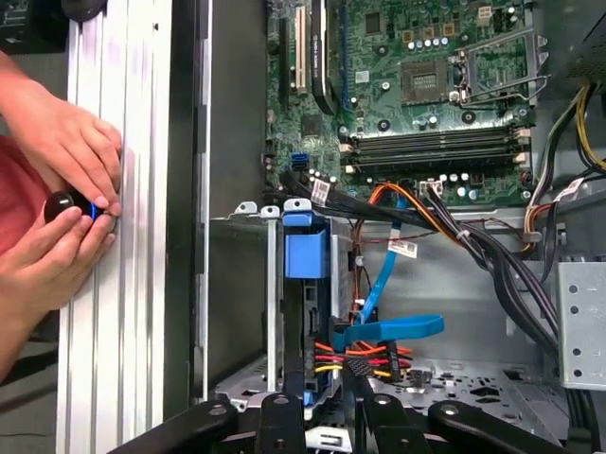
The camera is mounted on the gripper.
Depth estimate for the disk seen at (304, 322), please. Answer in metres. 0.232 metres
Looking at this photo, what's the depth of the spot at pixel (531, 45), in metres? 0.309 metres
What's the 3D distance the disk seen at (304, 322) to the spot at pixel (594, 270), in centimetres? 15.4 centimetres
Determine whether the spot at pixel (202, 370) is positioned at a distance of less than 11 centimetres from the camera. no
